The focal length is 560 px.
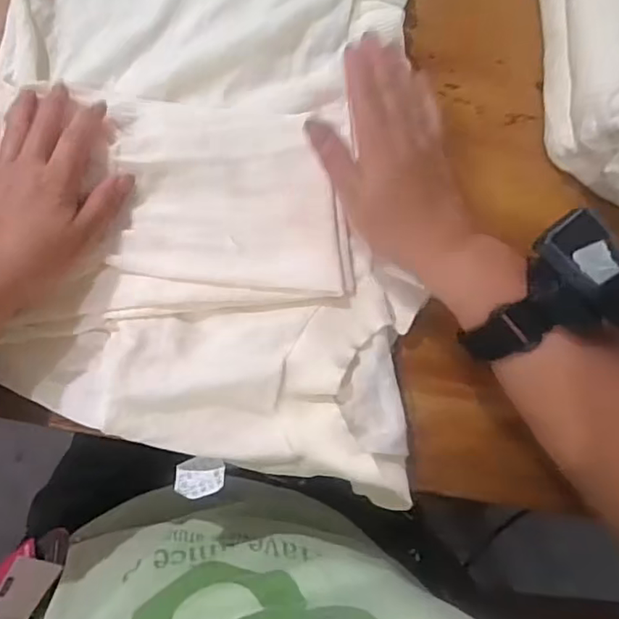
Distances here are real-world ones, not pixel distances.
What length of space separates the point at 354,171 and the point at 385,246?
50 millimetres

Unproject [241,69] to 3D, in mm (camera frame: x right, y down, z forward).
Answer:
(-53, -184, 413)

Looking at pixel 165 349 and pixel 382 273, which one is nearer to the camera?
pixel 165 349

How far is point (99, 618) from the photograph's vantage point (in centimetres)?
30.1

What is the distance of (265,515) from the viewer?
0.423 metres

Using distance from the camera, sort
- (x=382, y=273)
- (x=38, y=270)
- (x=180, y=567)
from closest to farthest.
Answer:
1. (x=38, y=270)
2. (x=180, y=567)
3. (x=382, y=273)

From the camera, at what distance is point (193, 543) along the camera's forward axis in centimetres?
35.4

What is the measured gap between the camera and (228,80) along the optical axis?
40.9 cm

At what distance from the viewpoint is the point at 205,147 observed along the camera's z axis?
374 millimetres

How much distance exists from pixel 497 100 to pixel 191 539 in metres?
0.394

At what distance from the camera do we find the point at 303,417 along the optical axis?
13.47 inches

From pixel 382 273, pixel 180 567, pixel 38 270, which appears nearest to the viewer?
pixel 38 270

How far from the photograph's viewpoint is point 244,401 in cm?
33.8

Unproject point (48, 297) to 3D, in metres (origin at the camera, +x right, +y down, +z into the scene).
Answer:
(-0.169, -0.008, 0.336)

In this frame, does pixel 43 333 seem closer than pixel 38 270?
No

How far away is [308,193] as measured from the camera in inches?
14.85

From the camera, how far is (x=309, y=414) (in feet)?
1.125

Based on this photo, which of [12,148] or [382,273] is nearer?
[12,148]

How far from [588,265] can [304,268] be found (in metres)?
0.155

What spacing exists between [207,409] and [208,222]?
0.122 m

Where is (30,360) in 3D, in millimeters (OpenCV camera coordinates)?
(-182, 33, 339)

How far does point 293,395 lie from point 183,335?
77 millimetres

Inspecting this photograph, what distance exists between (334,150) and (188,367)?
6.32 inches
